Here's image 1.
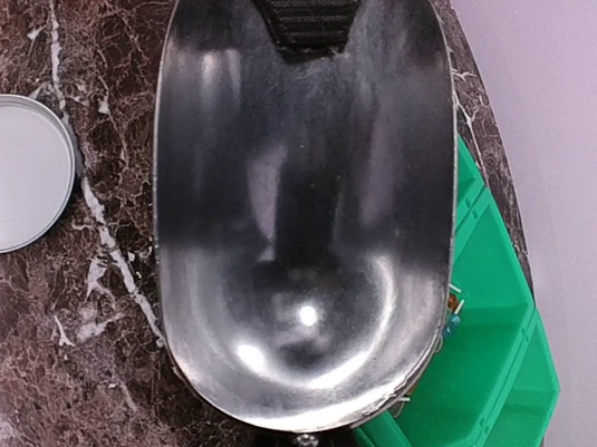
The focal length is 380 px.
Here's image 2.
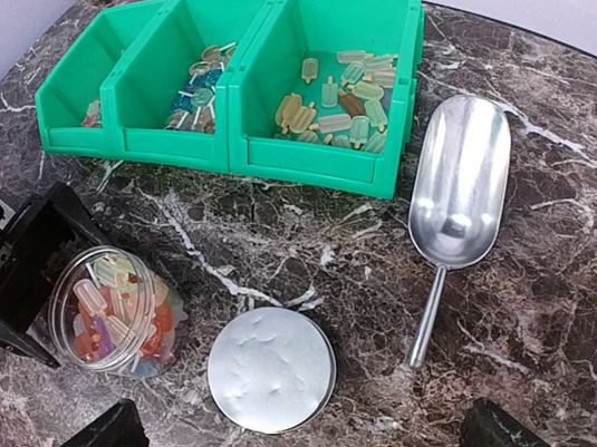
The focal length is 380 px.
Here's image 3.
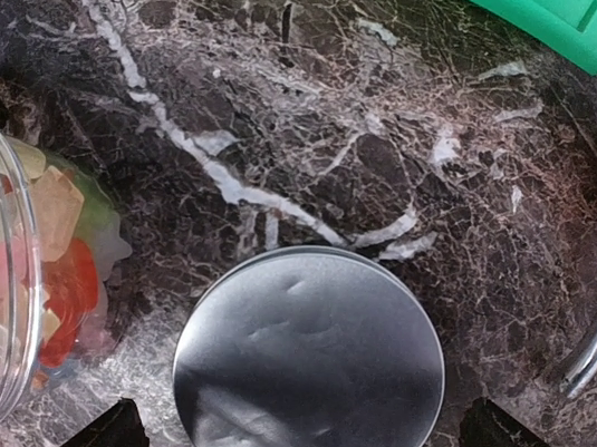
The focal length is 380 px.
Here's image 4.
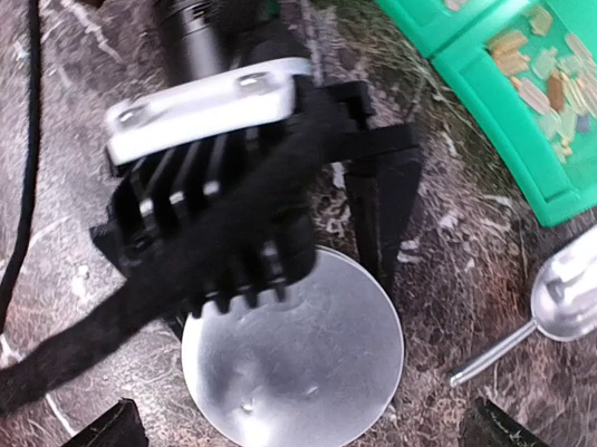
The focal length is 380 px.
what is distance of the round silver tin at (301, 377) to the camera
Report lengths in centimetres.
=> 14.3 cm
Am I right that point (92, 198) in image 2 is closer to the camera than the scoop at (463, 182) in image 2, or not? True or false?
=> false
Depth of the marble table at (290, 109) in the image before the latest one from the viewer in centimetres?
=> 11.9 cm
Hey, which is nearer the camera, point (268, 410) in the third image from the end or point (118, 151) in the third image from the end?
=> point (268, 410) in the third image from the end
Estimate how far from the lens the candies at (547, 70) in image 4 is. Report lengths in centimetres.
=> 22.8 cm
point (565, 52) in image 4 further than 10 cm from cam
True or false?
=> true
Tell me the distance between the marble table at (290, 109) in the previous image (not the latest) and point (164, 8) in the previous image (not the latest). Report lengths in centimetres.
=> 6.5 cm
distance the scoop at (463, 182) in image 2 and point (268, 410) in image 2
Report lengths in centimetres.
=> 18.5 cm
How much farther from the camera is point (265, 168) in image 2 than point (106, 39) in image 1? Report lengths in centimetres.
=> 6.5 cm
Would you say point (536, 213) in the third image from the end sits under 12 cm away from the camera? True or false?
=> false
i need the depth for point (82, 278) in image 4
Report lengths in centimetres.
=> 19.0 cm
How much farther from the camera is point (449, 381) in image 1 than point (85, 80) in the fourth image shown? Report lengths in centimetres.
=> 6.1 cm
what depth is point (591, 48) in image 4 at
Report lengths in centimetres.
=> 22.9 cm
